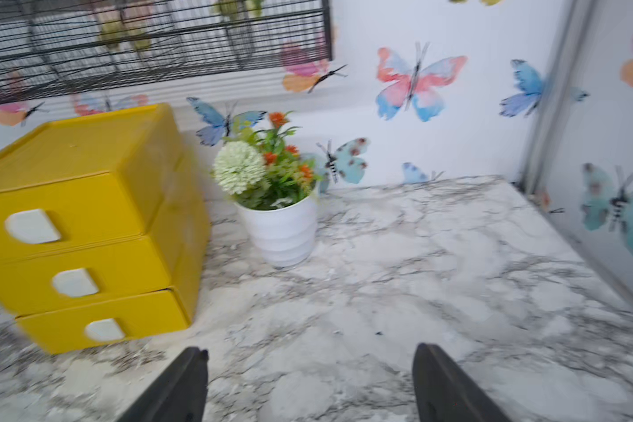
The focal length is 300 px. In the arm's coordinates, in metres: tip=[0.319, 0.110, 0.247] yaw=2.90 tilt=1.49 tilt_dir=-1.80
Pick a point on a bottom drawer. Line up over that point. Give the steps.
Bottom drawer: at (151, 314)
Going straight down, the gripper lands: below the picture
Gap right in the picture ≈ -0.214 m
Gap up in the picture ≈ 0.187 m
Picture right, in the arm's axes = (cos(yaw), sin(yaw)) = (cos(2.90), sin(2.90)) = (-0.971, 0.239)
Picture up, in the arm's axes = (-sin(yaw), cos(yaw)) = (-0.239, -0.971)
Move = gap right * picture right + gap up * picture up = -0.214 * (-0.971, 0.239) + 0.187 * (-0.239, -0.971) = (0.163, -0.233) m
New position = tip + move = (0.319, 0.110) + (0.163, -0.233) = (0.482, -0.123) m
Distance to move = sqrt(0.163^2 + (-0.233)^2) = 0.284 m
Lined up to begin with (within 0.02 m)? 0.284 >= 0.02, so no
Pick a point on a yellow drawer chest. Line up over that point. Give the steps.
Yellow drawer chest: at (74, 221)
Going straight down, the gripper lands: below the picture
Gap right in the picture ≈ -0.240 m
Gap up in the picture ≈ 0.185 m
Picture right, in the arm's axes = (cos(yaw), sin(yaw)) = (cos(2.90), sin(2.90)) = (-0.971, 0.239)
Picture up, in the arm's axes = (-sin(yaw), cos(yaw)) = (-0.239, -0.971)
Move = gap right * picture right + gap up * picture up = -0.240 * (-0.971, 0.239) + 0.185 * (-0.239, -0.971) = (0.189, -0.237) m
New position = tip + move = (0.319, 0.110) + (0.189, -0.237) = (0.508, -0.127) m
Distance to move = sqrt(0.189^2 + (-0.237)^2) = 0.303 m
Lined up to begin with (within 0.02 m)? 0.303 >= 0.02, so no
